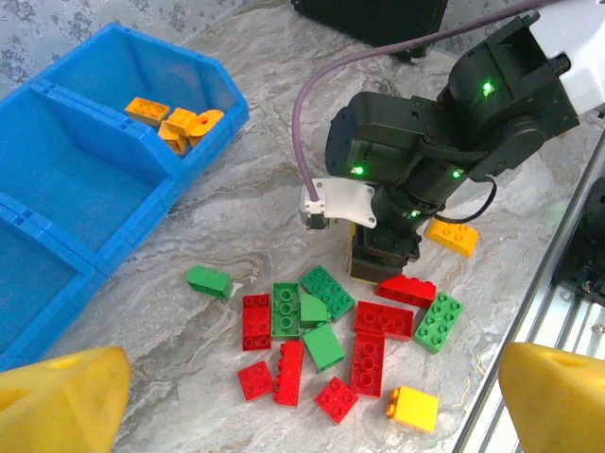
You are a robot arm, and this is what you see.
Horizontal direction for moving the red lego at 337,400 to the green lego at 215,283? (left/right)
(A) right
(B) left
B

Given the green brick at 431,334, is the red lego at 337,400 left or right of it in the image?
(A) right
(B) left
B

Robot gripper fingers open to 0.014 metres: is the green lego at 215,283 too wide to fit between them?
(A) Yes
(B) No
A

Quick one: in the image, is the green lego at 215,283 down or up from the red lego at 337,400?
(A) down
(B) up
B

